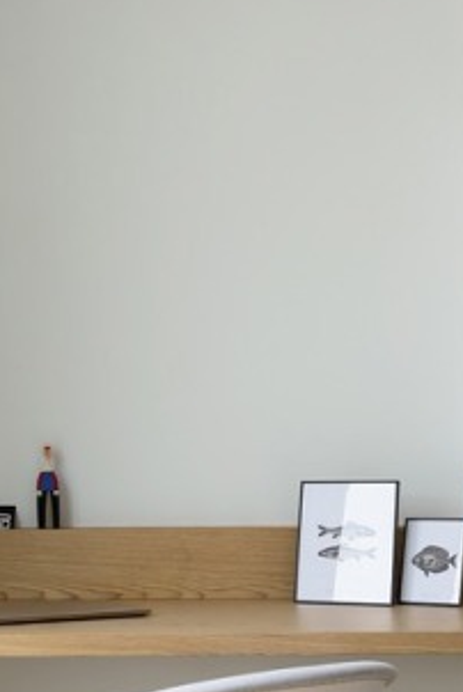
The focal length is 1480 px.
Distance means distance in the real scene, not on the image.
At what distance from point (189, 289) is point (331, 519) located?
0.56 m

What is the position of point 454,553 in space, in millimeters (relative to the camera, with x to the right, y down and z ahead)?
(423, 394, 2804)

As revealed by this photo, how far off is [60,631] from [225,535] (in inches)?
27.7

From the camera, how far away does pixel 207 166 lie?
3.07 m

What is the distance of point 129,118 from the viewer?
10.1ft

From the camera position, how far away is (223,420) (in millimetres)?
3021

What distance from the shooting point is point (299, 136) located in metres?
3.09

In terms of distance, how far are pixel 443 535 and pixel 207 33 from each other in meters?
1.13

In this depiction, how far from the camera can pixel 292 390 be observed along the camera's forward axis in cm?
304

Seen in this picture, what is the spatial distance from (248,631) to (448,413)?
924mm

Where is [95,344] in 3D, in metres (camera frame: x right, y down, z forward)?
(-0.28, 0.00, 3.02)

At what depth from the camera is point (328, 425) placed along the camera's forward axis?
3.04m

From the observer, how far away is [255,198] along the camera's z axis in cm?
307

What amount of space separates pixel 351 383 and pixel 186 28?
81 centimetres

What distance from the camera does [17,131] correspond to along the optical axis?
3051 millimetres

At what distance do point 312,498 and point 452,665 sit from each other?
471 millimetres

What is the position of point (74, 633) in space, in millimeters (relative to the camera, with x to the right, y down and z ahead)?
(-243, 445, 2250)

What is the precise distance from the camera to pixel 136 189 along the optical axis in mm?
3056
